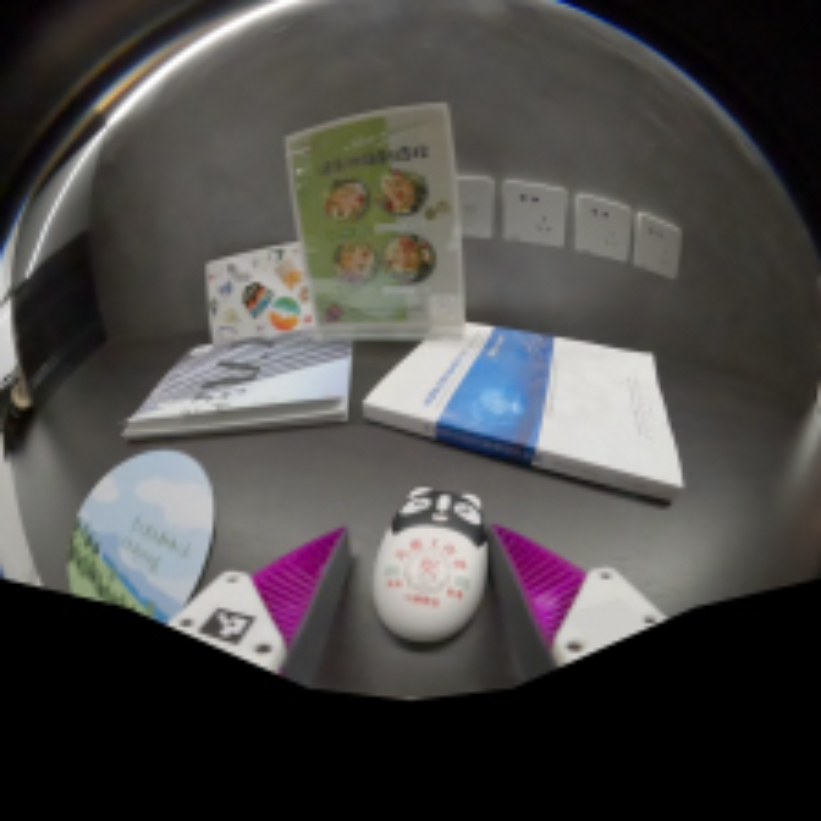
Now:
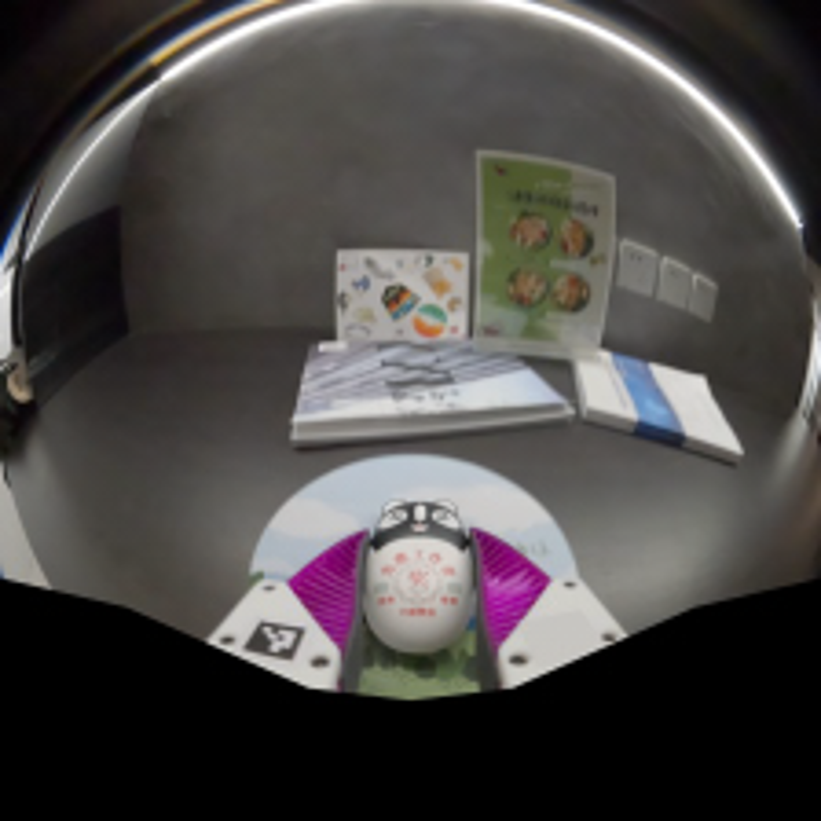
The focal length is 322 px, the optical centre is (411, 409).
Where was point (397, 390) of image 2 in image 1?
[204, 390]
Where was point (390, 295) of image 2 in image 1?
[248, 294]
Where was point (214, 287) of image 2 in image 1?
[150, 302]
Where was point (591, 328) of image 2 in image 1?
[446, 297]
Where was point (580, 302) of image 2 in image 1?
[424, 267]
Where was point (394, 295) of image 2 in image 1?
[251, 294]
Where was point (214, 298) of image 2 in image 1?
[151, 311]
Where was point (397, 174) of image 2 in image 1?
[250, 178]
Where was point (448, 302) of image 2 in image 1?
[300, 292]
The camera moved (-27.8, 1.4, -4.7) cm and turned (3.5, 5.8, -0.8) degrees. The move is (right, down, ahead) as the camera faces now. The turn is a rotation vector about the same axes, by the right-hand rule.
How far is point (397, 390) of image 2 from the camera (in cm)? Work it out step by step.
Match in image 1: (204, 390)
Lens distortion: too large to triangulate
Depth ~ 36.3 cm
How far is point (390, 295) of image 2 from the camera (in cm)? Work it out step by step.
Match in image 1: (248, 294)
Lens distortion: too large to triangulate
Depth ~ 48.5 cm
